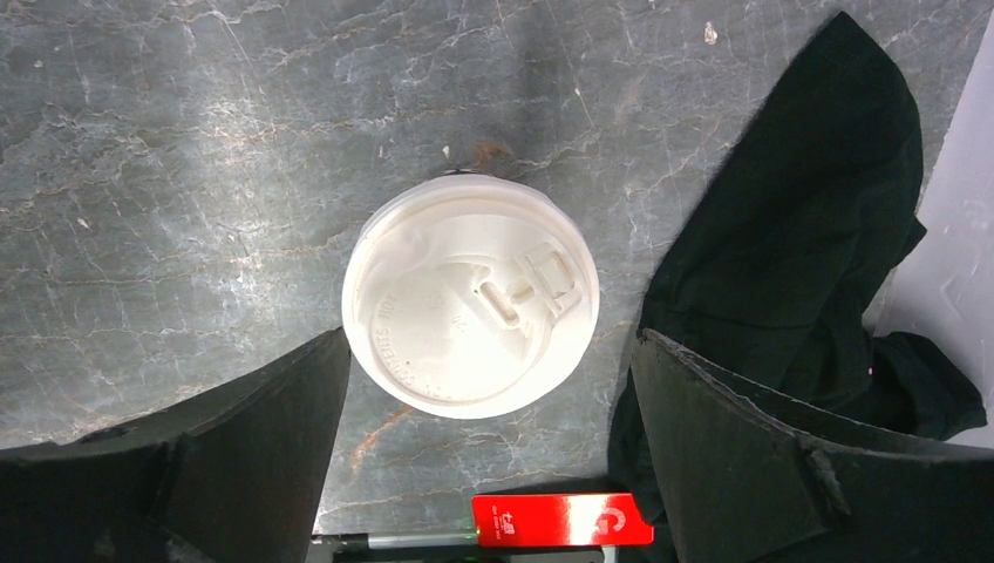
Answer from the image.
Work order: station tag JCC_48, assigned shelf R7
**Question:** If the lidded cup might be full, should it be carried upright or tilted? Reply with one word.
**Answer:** Upright

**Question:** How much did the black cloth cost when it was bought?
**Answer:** Can't tell from a photo

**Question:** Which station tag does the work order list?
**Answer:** JCC_48

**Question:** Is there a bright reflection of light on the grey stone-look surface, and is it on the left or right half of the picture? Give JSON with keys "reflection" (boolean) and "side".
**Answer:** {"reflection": true, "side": "left"}

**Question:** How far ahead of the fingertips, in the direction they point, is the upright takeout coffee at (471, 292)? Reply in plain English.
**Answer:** Along the tool axis, the upright takeout coffee at (471, 292) sits beyond the tool tip by 2.1 cm.

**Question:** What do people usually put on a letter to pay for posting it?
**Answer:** A postage stamp

